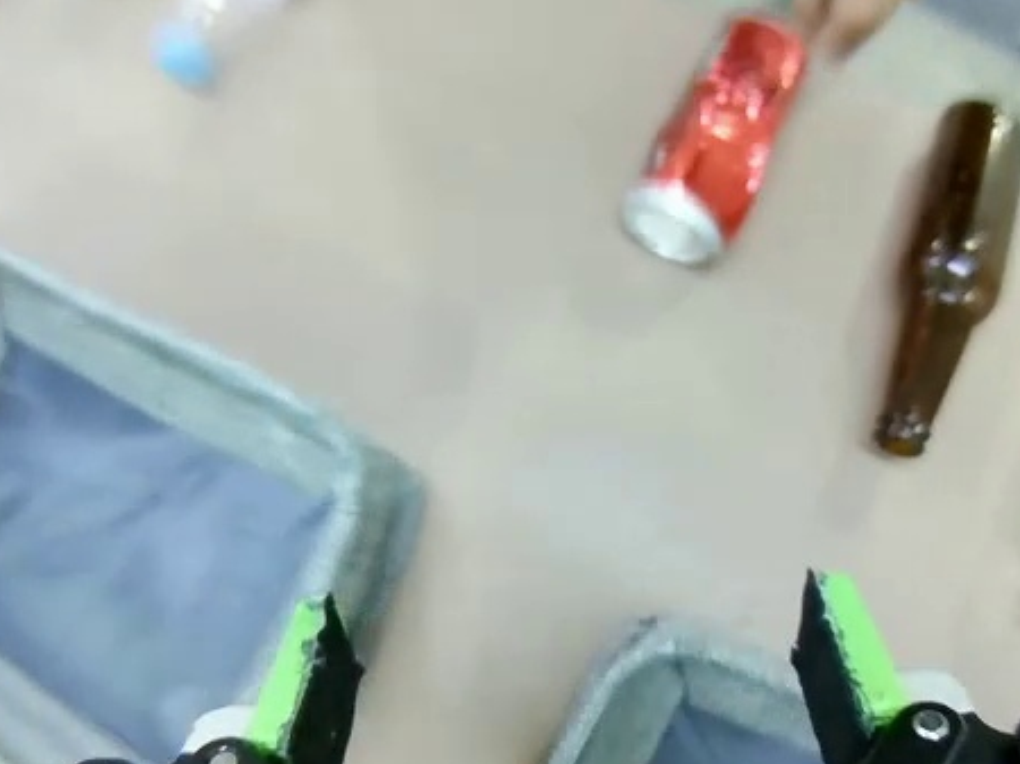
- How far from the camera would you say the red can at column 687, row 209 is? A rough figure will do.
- 36 centimeters
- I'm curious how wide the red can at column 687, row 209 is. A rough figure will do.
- 5 centimeters
